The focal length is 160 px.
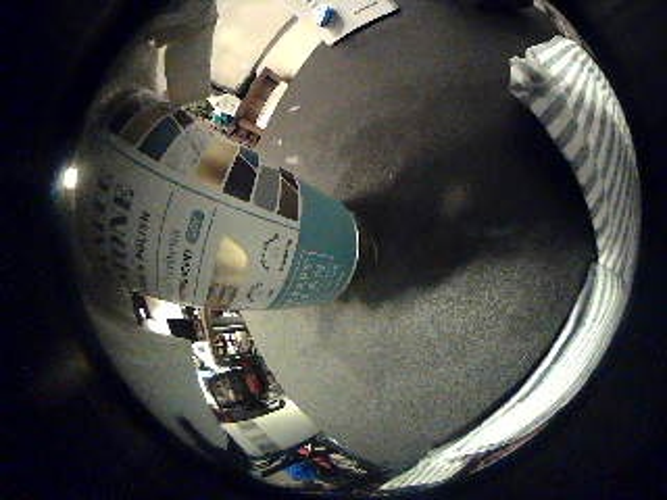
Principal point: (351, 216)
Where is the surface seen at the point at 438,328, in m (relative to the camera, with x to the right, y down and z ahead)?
(0.043, 0.061, 0.063)

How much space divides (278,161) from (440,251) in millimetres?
231

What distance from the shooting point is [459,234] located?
68 mm

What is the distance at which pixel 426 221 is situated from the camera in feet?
0.261

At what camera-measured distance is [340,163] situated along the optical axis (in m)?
0.129

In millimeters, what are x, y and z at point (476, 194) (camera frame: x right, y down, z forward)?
(60, -8, 66)

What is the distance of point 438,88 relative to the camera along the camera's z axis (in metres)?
0.086

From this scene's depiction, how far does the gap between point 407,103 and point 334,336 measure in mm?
184

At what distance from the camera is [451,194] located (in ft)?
0.243

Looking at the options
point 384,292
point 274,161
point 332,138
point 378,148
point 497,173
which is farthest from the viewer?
point 274,161

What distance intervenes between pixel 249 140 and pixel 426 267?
1.166 meters

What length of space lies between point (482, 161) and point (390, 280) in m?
0.082

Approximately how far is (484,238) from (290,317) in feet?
0.570

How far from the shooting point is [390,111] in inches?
4.25

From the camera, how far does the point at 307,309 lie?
120mm

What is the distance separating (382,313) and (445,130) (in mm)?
116

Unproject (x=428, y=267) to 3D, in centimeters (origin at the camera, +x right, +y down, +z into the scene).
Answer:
(3.8, 3.0, 7.4)

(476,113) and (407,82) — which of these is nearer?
(476,113)

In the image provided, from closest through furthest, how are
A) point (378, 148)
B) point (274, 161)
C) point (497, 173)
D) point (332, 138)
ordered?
1. point (497, 173)
2. point (378, 148)
3. point (332, 138)
4. point (274, 161)

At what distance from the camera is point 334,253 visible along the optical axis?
7.0 cm

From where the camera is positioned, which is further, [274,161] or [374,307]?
[274,161]

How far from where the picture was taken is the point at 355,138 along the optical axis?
0.124 m

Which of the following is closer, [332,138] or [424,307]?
[424,307]
